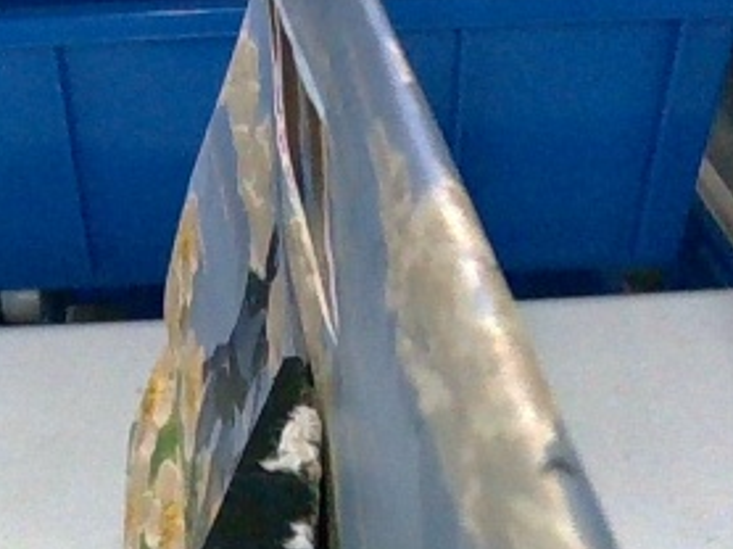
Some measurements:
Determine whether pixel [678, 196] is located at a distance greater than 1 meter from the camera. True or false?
false

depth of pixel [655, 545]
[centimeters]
43.6

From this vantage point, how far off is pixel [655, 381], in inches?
19.1

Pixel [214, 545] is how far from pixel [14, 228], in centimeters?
49.2

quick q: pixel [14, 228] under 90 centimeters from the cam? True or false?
true

